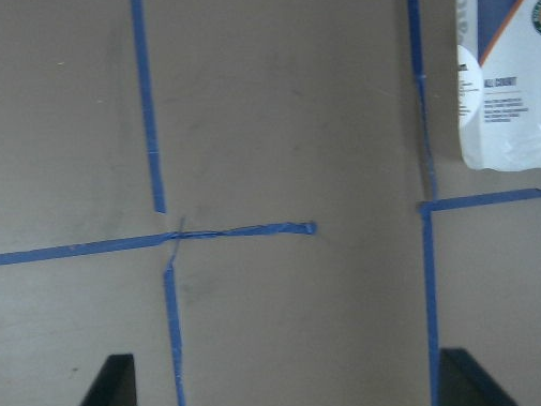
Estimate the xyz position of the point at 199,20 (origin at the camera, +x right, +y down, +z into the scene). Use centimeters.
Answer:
(-6.0, -15.5, 41.5)

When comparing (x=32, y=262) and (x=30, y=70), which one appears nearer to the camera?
(x=30, y=70)

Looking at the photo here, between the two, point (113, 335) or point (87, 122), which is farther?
point (113, 335)

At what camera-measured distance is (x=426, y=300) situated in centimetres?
48.1

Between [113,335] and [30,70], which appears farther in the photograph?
[113,335]

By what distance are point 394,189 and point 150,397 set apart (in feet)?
0.97

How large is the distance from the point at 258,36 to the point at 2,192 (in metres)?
0.26

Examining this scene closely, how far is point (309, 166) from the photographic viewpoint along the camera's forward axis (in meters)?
0.45

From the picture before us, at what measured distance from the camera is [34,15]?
0.40 metres

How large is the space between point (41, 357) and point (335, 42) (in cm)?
38.5

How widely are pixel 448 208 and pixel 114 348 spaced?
333mm

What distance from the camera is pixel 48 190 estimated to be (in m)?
0.42

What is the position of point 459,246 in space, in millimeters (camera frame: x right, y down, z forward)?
(176, 41, 476)

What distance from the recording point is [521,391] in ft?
1.67

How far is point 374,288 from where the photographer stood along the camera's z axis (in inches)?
18.62

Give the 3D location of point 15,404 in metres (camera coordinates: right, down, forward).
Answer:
(-0.233, 0.185, 0.450)

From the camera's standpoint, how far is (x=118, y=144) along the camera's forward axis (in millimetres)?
423

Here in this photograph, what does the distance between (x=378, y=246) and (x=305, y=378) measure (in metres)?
0.14

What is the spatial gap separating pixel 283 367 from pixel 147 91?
0.927 feet

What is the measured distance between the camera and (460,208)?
1.543 feet

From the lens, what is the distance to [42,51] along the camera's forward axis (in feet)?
1.32
